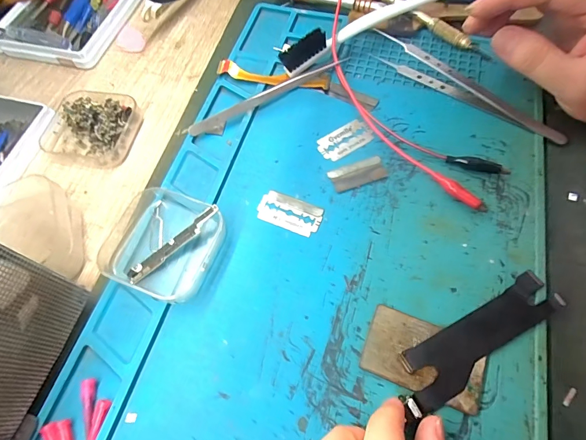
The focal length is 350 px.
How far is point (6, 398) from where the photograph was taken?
17.0cm

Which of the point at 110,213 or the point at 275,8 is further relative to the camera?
the point at 275,8

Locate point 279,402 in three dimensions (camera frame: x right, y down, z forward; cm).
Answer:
(-0.7, 9.6, 18.5)

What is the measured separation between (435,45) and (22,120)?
34.5 cm

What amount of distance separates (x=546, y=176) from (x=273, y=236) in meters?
0.187

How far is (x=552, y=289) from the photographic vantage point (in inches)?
7.91

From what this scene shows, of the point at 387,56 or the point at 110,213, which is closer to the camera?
the point at 110,213

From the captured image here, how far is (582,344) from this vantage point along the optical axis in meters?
0.191

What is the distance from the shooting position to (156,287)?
0.209 m

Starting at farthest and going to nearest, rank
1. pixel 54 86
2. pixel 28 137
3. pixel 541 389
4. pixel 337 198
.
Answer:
pixel 54 86 > pixel 28 137 > pixel 337 198 > pixel 541 389

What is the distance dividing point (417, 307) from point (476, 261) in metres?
0.048

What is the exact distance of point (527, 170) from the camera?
237mm

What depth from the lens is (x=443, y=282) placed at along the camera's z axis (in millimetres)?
208

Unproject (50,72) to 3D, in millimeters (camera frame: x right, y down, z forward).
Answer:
(-215, -130, 310)

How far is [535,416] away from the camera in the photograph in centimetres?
17.6

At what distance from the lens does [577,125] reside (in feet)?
0.811

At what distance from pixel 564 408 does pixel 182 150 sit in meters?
0.274

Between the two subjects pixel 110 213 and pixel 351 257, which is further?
pixel 110 213

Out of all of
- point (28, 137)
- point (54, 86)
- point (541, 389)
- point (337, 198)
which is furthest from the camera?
point (54, 86)

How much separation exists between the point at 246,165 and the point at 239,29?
152mm

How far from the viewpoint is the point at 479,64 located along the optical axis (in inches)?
11.10

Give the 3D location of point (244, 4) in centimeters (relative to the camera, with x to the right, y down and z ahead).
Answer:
(-4.7, -20.7, 33.7)

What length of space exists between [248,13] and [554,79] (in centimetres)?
25.7
